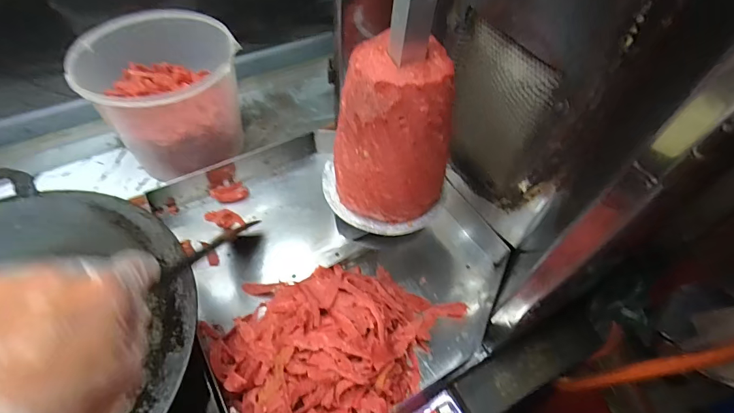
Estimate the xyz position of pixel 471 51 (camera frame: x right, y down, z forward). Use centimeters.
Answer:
(11.3, -16.7, 43.2)

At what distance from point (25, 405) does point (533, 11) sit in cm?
40.9

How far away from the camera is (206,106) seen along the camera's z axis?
59.7 cm

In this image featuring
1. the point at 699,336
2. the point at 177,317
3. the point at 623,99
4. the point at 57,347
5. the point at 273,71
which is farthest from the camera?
the point at 699,336

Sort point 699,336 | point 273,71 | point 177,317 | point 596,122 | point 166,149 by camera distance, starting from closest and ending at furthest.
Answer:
point 596,122 → point 177,317 → point 166,149 → point 273,71 → point 699,336

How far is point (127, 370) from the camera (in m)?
0.197

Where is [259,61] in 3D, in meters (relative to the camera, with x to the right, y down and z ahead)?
(-0.227, -0.306, 0.846)

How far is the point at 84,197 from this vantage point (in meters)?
0.451

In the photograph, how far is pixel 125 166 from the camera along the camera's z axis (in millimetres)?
674

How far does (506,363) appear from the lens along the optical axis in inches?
18.95

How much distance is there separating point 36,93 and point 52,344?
89.8cm

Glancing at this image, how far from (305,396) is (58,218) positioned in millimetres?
332

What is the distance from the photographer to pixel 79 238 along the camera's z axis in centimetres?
43.7

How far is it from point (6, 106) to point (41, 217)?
0.565 m

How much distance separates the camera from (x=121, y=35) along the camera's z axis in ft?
1.948

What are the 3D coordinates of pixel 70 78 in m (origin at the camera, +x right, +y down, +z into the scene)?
(-0.386, -0.166, 0.522)

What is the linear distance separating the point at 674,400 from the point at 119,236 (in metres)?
2.018

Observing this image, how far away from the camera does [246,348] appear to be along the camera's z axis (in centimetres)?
43.5

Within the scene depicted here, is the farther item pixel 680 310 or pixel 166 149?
pixel 680 310

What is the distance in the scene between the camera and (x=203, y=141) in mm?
591

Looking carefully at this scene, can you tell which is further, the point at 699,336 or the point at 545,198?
the point at 699,336

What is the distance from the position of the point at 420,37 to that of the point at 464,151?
237mm

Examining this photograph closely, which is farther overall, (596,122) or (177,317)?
(177,317)
